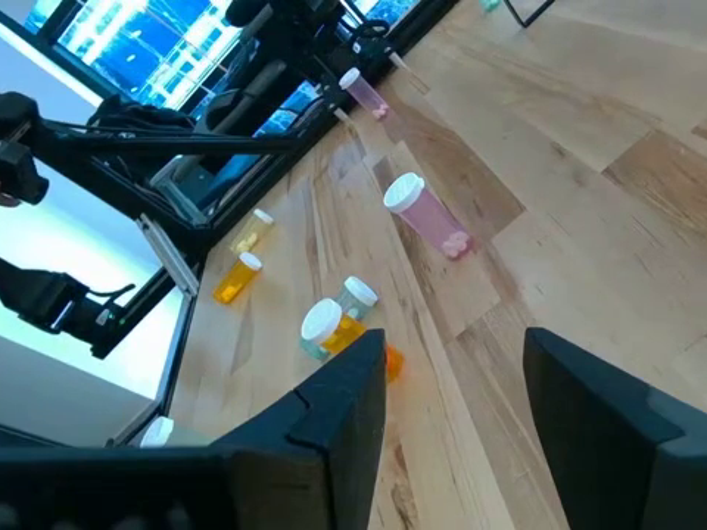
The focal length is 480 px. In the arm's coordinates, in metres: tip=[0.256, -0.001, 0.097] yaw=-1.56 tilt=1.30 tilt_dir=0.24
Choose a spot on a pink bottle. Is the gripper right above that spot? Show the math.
Pink bottle: at (413, 200)
Going straight down, the gripper lands at: (653, 502)
Error right in the picture ≈ -0.057 m
Error up in the picture ≈ 0.171 m
Picture right, in the arm's axes = (cos(yaw), sin(yaw)) = (cos(-1.56), sin(-1.56)) = (0.011, -1.000)
Picture up, in the arm's axes = (-sin(yaw), cos(yaw)) = (1.000, 0.011)
Move = error right · picture right + error up · picture up = -0.057 · (0.011, -1.000) + 0.171 · (1.000, 0.011) = (0.170, 0.059) m
Target = tip + move = (0.256, -0.001) + (0.170, 0.059) = (0.426, 0.058) m
Distance to move = √(0.170² + 0.059²) = 0.180 m
Lined up (within 0.02 m)? 0.180 ≥ 0.02, so no
